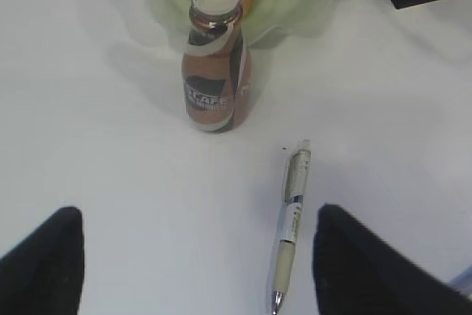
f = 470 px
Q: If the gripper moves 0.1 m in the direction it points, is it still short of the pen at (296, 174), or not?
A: yep
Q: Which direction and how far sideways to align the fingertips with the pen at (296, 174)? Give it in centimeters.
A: 8.7 cm right
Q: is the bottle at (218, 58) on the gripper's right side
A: yep
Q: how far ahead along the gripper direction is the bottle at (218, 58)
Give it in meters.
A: 0.235 m
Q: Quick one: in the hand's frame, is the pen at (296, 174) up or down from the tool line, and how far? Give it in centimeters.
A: 11.7 cm down
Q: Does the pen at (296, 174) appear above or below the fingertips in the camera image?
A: above
